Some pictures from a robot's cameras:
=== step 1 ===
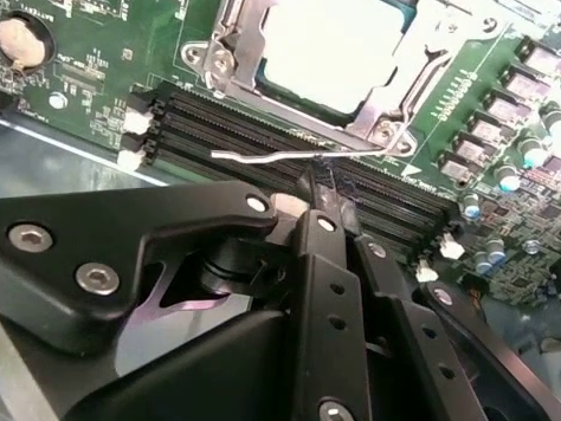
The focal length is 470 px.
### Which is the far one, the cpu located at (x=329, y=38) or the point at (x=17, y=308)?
the cpu located at (x=329, y=38)

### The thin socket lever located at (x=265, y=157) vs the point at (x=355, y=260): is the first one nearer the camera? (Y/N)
N.

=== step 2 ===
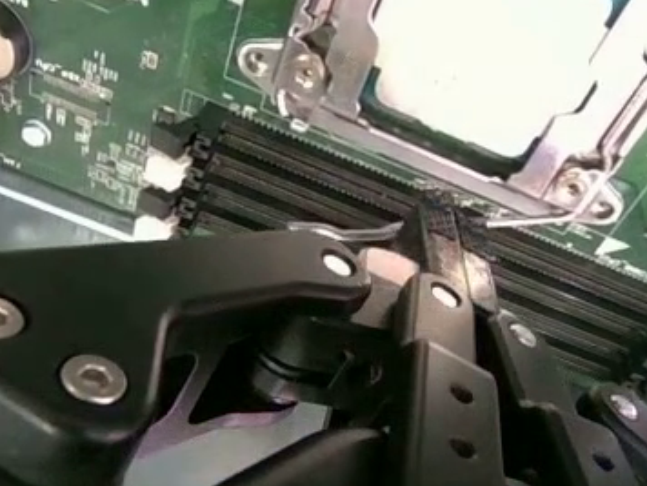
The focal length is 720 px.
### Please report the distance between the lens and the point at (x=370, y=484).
Estimated at 79 millimetres.

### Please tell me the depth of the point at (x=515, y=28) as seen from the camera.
Roughly 152 millimetres from the viewpoint.

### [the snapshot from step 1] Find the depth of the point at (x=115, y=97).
The depth is 205 millimetres.

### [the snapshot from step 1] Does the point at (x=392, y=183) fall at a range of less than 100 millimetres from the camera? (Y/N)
N.

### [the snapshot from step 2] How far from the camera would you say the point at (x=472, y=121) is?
Around 166 millimetres.

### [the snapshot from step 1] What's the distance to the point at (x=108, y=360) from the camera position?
72 millimetres from the camera.

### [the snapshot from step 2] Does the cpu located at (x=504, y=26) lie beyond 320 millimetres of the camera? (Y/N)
N.

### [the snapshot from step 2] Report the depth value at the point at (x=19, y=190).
Roughly 214 millimetres from the viewpoint.

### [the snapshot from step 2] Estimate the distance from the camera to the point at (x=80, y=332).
It's roughly 77 millimetres from the lens.

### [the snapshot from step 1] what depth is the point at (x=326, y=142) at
The depth is 203 millimetres.

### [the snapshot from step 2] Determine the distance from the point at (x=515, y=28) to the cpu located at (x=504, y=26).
roughly 2 millimetres

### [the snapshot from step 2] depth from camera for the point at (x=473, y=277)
That's 135 millimetres.

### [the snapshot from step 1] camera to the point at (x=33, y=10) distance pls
It's about 185 millimetres away.

